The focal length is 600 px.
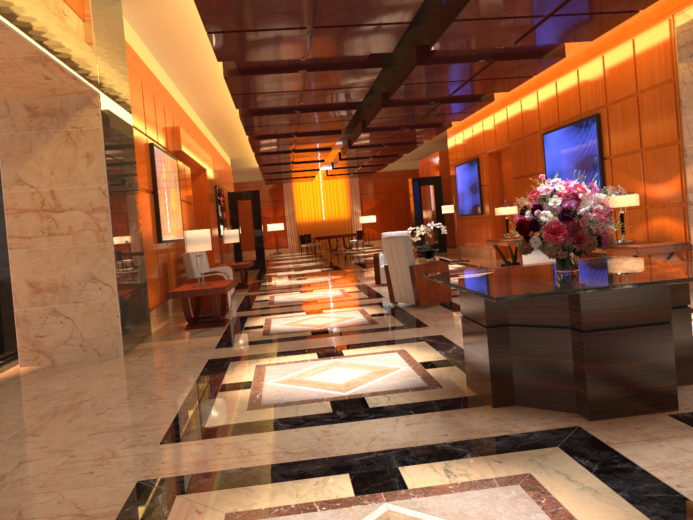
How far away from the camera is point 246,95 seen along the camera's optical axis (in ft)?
30.2

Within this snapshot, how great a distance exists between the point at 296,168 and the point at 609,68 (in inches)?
530

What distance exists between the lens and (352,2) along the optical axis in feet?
18.8

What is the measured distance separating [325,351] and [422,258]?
488 centimetres

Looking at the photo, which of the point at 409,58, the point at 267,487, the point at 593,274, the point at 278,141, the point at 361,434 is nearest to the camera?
the point at 267,487

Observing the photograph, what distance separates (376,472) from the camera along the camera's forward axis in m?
2.83

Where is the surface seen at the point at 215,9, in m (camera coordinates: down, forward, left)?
(-2.12, 5.61, 1.23)

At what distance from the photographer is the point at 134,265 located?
6982mm

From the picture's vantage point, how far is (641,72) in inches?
326

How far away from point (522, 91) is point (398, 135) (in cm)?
352

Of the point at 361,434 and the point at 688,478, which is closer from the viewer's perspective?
the point at 688,478

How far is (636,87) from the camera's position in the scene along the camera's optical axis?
333 inches

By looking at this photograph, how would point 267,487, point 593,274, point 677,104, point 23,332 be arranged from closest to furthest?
point 267,487 < point 593,274 < point 23,332 < point 677,104

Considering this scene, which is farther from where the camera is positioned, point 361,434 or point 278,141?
point 278,141

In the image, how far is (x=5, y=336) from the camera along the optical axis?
7.11 m

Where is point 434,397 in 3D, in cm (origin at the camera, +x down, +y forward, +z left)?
(106, 393, -57)

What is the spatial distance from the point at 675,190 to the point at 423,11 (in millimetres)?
4236

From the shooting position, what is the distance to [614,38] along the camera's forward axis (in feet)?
29.3

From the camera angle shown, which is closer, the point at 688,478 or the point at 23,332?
the point at 688,478

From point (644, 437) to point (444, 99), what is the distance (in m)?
9.07

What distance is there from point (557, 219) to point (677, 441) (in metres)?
1.39

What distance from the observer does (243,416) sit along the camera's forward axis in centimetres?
387

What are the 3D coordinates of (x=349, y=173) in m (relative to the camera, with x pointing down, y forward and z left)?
(-2.66, 25.64, -0.13)
